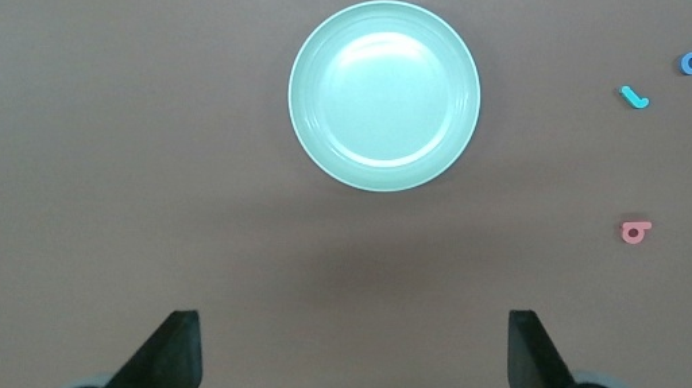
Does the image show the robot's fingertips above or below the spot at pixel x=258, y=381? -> above
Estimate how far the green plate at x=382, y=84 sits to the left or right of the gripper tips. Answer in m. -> right 0.003 m
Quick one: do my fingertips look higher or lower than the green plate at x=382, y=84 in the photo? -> lower
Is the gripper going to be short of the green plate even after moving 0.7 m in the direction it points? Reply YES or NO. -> NO
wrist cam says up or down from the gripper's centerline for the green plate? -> up
